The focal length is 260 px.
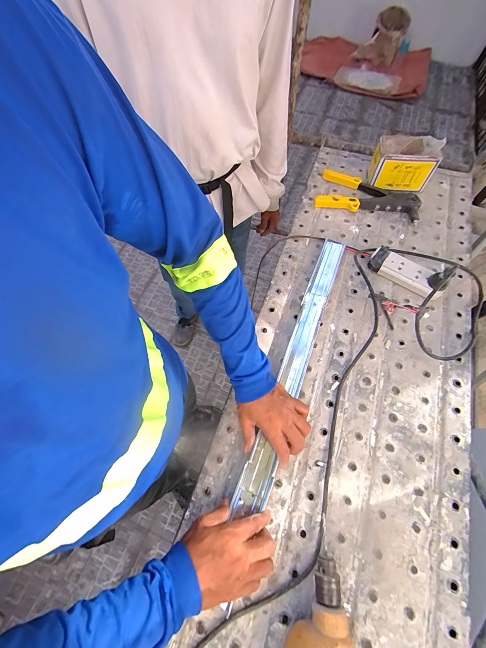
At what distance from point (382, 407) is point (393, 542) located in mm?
193

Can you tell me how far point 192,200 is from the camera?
28.9 centimetres

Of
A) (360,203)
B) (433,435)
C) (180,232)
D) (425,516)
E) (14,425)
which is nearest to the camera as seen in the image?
(14,425)

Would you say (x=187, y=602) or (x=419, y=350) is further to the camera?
(x=419, y=350)

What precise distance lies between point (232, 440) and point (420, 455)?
314mm

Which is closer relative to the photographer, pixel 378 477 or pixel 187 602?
pixel 187 602

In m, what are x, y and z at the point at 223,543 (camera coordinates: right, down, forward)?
(-0.025, 0.271, 0.324)

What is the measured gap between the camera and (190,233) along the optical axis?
0.300 m

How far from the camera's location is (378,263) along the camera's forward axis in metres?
0.566

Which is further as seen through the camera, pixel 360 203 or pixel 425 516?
pixel 360 203

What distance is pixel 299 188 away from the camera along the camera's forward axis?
2038 mm

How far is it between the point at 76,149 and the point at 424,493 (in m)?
0.598

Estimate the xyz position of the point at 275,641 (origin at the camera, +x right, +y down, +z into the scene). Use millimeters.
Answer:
(43, 415, 343)

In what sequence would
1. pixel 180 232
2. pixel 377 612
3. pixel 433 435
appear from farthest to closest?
pixel 433 435, pixel 377 612, pixel 180 232

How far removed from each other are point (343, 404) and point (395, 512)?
0.168 metres

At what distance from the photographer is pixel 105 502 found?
9.83 inches

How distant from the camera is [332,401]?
471 mm

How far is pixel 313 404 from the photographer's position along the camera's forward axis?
18.66 inches

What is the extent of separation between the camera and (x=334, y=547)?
15.14 inches

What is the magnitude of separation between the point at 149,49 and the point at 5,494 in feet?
2.062

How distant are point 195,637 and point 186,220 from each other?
21.21 inches

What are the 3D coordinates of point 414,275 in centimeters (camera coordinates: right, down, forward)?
(36.1, -10.2, 55.1)

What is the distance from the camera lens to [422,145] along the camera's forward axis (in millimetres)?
625
